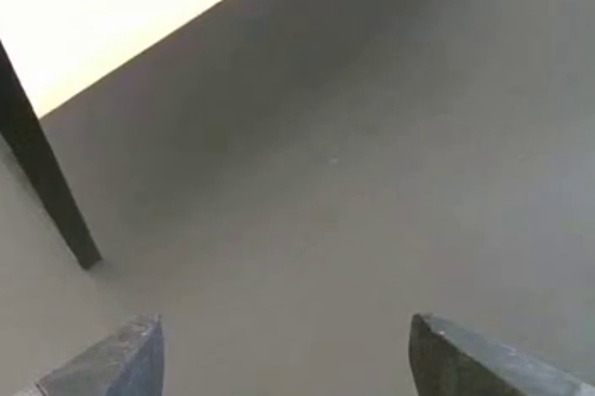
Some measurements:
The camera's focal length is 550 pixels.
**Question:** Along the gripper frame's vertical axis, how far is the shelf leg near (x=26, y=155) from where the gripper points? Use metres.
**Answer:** The TCP, moving up or down in the gripper's own frame to center on the shelf leg near (x=26, y=155), needs to go 0.025 m up.

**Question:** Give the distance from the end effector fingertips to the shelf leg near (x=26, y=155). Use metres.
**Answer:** The fingertips are 0.098 m from the shelf leg near (x=26, y=155).

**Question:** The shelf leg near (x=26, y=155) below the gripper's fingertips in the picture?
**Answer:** No.

